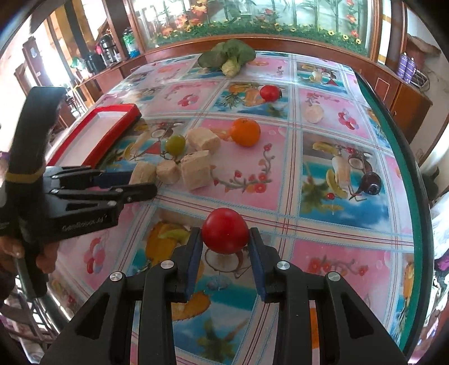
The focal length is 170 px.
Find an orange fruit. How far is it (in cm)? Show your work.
Location: (245, 131)
Opposite edges: (230, 129), (260, 135)
Size in the image = sqrt((260 - 230)**2 + (135 - 129)**2) = 31 px
Actual size ~ 3.5 cm
Depth = focal length * actual size / size in the image = 170 * 3.5 / 31 = 19.2 cm
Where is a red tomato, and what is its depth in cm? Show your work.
Location: (225, 232)
Opposite edges: (208, 215), (241, 248)
Size in the image = sqrt((241 - 208)**2 + (248 - 215)**2) = 47 px
Actual size ~ 3.2 cm
Depth = focal length * actual size / size in the image = 170 * 3.2 / 47 = 11.6 cm
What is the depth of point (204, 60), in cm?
33.5
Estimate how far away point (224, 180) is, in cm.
18.2
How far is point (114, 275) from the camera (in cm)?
6.3
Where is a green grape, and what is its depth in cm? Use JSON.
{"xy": [175, 145], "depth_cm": 19.7}
